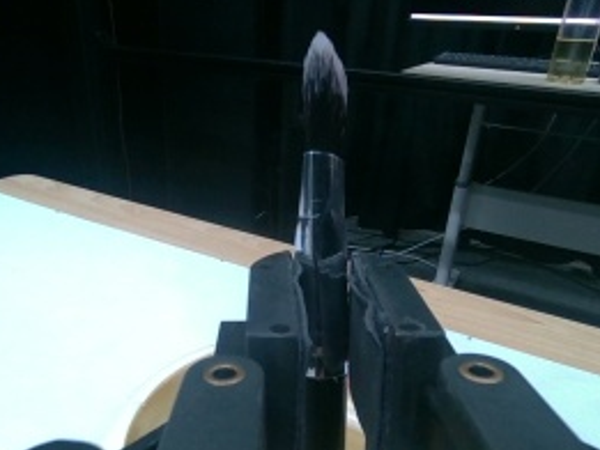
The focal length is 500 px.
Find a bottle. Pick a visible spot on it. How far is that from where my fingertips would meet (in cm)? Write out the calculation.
Where the fingertips would meet: at (316, 302), depth ≈ 11.2 cm
Bottle: at (587, 17), depth ≈ 99.3 cm
Forward = object depth − fingertip depth = 99.3 − 11.2 = 88.1 cm
Right of the fingertips ≈ 61.6 cm
Down from the fingertips ≈ -50.7 cm
Straight-line distance = √(forward² + right² + down²) = √(88.1² + 61.6² + (-50.7)²) = 118.9 cm
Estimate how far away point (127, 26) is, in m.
1.35
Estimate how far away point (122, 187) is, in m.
1.51
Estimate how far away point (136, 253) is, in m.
0.41
